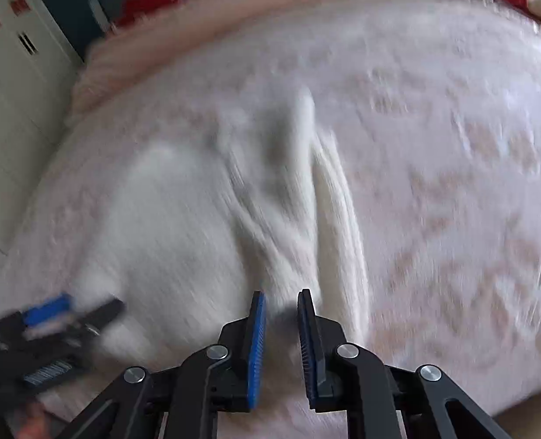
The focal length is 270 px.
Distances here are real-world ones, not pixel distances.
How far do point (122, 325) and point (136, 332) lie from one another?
0.015 meters

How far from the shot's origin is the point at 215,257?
0.527 ft

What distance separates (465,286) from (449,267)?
0.018 meters

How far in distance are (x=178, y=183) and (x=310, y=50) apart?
16.74 inches

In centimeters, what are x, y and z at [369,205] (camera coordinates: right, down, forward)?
(7.6, -1.1, 19.8)

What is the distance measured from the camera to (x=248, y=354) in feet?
0.244

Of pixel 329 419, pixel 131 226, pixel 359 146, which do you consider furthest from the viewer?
pixel 359 146

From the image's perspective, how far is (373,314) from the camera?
0.490 feet

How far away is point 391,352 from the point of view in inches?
5.20

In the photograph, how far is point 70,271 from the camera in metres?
0.324

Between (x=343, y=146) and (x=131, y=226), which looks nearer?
(x=131, y=226)

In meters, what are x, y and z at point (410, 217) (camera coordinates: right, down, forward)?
(0.102, -0.003, 0.180)

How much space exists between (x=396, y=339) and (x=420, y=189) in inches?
4.67

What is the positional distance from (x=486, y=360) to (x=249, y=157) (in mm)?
216

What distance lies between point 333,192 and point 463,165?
0.133m

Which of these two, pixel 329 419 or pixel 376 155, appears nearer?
pixel 329 419

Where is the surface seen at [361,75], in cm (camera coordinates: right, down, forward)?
(13.3, -21.6, 34.5)

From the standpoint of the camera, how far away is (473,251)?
0.482 ft

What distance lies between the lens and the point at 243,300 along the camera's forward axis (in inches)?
5.65

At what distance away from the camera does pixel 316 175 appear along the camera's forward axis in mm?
178

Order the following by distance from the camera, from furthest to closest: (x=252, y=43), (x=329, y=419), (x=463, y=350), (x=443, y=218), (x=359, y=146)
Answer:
1. (x=252, y=43)
2. (x=359, y=146)
3. (x=443, y=218)
4. (x=329, y=419)
5. (x=463, y=350)

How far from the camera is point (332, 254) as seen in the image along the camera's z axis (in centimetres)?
15.3
